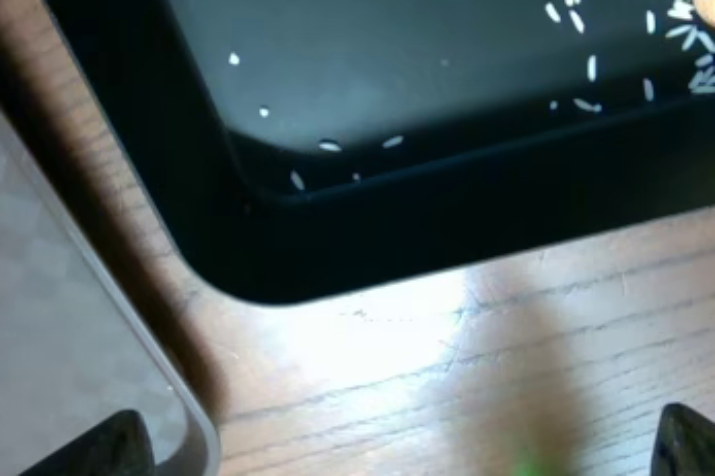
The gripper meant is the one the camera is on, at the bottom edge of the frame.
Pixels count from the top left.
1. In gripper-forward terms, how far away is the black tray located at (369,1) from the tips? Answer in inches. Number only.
4.4
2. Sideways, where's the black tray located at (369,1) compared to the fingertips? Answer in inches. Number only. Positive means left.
0.2
